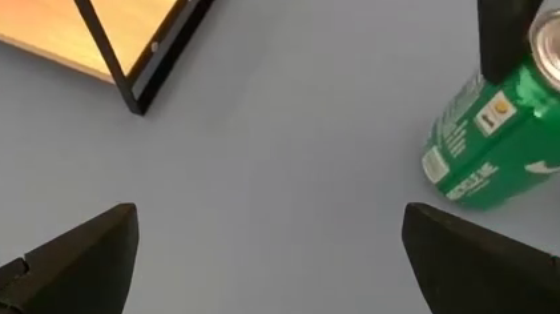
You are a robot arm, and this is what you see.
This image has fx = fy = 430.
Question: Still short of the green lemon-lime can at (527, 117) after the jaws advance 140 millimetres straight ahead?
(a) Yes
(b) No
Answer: (b)

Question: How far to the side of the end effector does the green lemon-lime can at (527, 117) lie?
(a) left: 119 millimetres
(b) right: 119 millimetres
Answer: (b)

